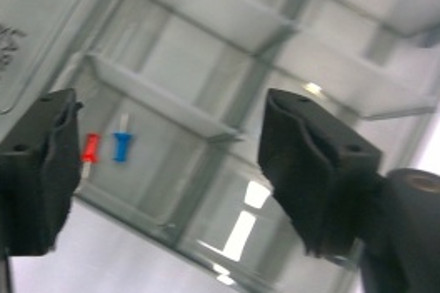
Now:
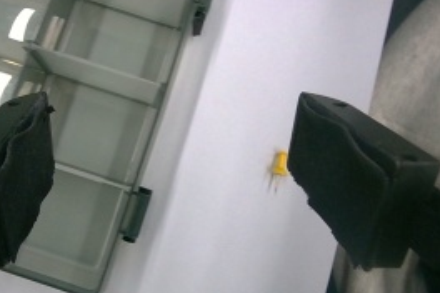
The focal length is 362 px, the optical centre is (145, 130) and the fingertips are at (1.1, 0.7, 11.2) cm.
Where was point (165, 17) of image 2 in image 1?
[399, 19]
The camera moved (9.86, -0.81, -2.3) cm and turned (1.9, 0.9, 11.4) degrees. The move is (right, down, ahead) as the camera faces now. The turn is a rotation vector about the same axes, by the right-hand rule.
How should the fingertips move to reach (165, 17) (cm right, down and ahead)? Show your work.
In image 1: (399, 19)
Lens distortion: small
Without the rotation = (399, 19) rotated by (-1.9, -0.9, -11.4) degrees = (363, -13)
Disparity in x = 363 − 165 = 198 px
Pixels from centre = 363 − 145 = 218 px
Depth = (focal length × move right − pixels from centre × move ahead) / disparity = (362 × 9.86 − 218 × (-2.3)) / 198 = (3569.32 − (-501.4)) / 198 = 4070.72 / 198 = 20.6 cm
Right of the camera = (x − centre x) × depth / focal length = (165 − 145) × 20.6 / 362 = 1.1 cm
Down from the camera = (y − centre y) × depth / focal length = (17 − 130) × 20.6 / 362 = -6.4 cm
Offset = (right, down, depth) − fingertips = (1.1, -6.4, 20.6) − (1.1, 0.7, 11.2) = (0.0, -7.1, 9.4) cm
Would the fingertips close on that exact spot? no
